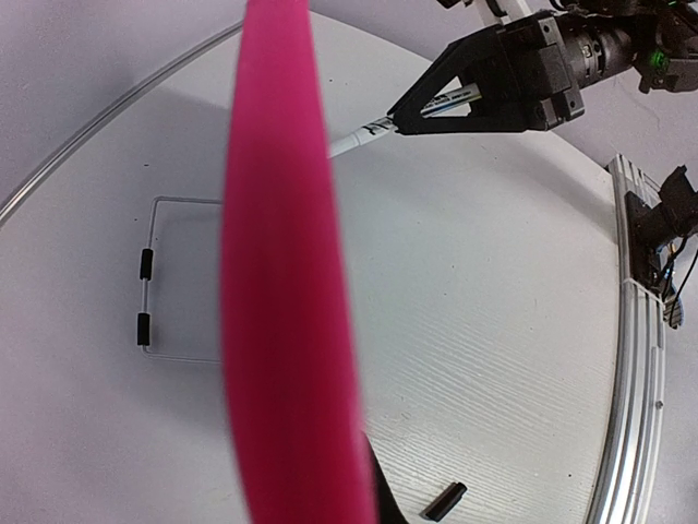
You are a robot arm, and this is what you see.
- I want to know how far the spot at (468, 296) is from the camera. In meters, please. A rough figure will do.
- ~0.36 m
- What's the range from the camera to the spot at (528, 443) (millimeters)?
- ~298 mm
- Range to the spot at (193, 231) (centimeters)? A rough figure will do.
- ~34 cm
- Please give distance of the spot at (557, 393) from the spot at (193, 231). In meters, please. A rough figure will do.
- ~0.41 m
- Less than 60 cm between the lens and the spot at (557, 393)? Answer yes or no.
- yes
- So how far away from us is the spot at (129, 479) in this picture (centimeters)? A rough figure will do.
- ~22 cm
